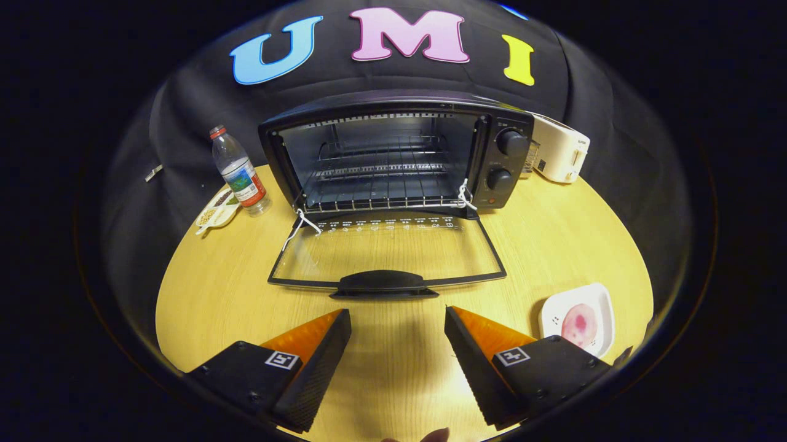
**Length of the dark handle at pixel (x=382, y=283)?**
~3.7in

